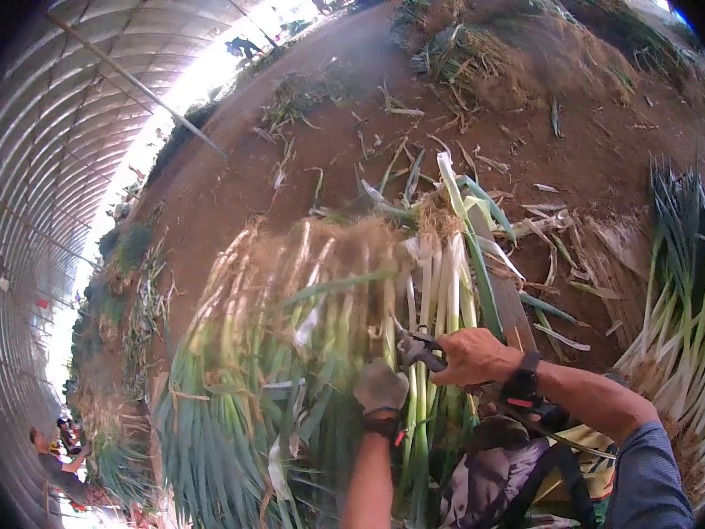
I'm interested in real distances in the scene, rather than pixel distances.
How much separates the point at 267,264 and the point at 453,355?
1.953 ft

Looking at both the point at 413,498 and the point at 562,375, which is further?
the point at 413,498

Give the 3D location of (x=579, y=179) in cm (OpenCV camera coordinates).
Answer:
(83.1, -33.5, 70.4)

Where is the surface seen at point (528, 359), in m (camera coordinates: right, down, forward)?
(0.236, 0.124, 0.291)

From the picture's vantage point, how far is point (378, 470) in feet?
1.067

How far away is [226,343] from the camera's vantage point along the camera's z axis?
0.643 meters

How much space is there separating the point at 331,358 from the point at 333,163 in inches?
44.25

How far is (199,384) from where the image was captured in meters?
0.591

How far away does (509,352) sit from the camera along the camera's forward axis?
1.027 ft

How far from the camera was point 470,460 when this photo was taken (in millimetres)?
296

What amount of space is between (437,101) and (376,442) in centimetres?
154.6

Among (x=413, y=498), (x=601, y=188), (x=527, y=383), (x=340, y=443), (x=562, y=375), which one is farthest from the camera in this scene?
(x=601, y=188)

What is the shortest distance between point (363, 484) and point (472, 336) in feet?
0.908

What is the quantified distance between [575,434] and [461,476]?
18.7 centimetres

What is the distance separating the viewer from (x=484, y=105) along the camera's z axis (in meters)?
1.049

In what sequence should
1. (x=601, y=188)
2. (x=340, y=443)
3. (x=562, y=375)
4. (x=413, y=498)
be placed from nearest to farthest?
(x=562, y=375) < (x=413, y=498) < (x=340, y=443) < (x=601, y=188)

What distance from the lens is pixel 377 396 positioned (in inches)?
17.49

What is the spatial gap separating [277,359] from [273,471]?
286 millimetres

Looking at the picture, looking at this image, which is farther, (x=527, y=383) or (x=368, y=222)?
(x=368, y=222)

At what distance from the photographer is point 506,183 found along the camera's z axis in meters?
0.866

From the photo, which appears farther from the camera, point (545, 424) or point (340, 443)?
point (340, 443)

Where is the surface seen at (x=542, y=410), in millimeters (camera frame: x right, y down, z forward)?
(251, 189, 253)

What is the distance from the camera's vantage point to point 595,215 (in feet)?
2.030
